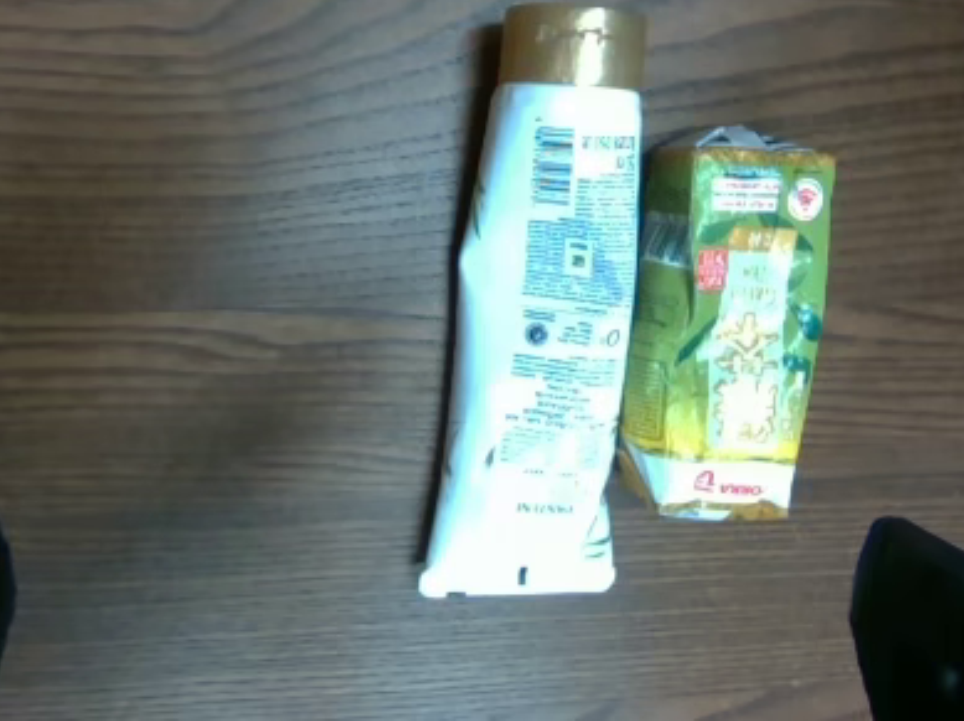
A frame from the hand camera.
Given the location of the white barcode seen at (556, 139), what camera-frame translation (left/right, up/down, forward/back) would bring the packet seen at (732, 271) to it? [centimetres] Answer: left: 5.7 cm; up: 4.2 cm; back: 0.2 cm
Which direction in the image, down or up, should the packet be moved toward the tube? Answer: down
Is the measured width of the tube above 4 cm? Answer: yes
The tube is where the packet has to end up. Which way does it move, left or right? Answer: left
